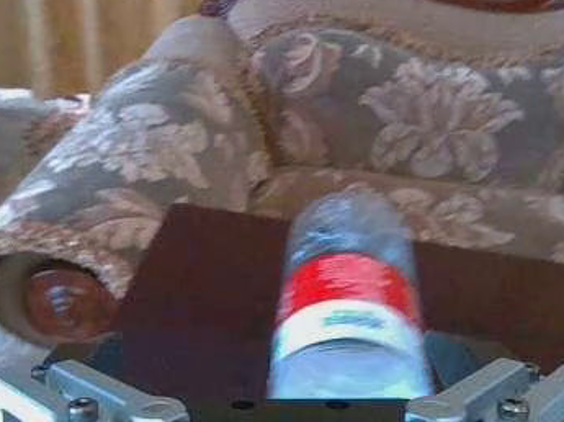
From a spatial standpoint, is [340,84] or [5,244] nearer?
[5,244]

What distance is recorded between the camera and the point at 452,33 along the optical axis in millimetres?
1416

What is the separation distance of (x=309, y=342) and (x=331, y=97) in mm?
1054

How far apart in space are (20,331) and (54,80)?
1.58m

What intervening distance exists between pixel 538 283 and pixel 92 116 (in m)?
0.80

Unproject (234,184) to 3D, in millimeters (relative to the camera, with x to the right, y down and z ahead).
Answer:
(-81, -46, 1080)

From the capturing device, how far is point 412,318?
27.5 cm

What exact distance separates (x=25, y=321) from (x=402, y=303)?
710 mm

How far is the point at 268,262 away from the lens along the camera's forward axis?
38.8cm

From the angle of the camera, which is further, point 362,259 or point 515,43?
point 515,43

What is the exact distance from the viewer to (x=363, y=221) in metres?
0.32

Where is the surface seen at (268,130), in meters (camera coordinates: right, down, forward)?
(-0.028, -0.164, 1.303)

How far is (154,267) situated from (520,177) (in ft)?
3.58

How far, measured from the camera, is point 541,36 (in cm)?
138.7

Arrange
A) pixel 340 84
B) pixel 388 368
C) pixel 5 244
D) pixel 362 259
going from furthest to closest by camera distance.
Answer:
pixel 340 84 → pixel 5 244 → pixel 362 259 → pixel 388 368

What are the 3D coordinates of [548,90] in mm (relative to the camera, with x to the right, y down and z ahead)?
(527, -239, 1300)

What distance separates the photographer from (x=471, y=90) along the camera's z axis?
129.6cm

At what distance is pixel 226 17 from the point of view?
1.49 meters

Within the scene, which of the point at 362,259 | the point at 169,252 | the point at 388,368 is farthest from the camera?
the point at 169,252

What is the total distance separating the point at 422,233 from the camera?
1.12 m

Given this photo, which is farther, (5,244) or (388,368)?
(5,244)

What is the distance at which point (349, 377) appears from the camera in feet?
0.80

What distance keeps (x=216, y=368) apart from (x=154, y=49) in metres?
1.13
